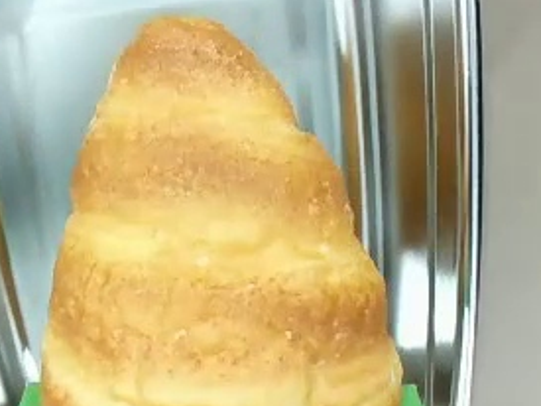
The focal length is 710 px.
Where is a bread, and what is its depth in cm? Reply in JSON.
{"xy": [225, 373], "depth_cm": 9.9}
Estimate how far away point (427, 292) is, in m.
0.170
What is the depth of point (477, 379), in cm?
22.8
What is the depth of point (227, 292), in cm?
10.1
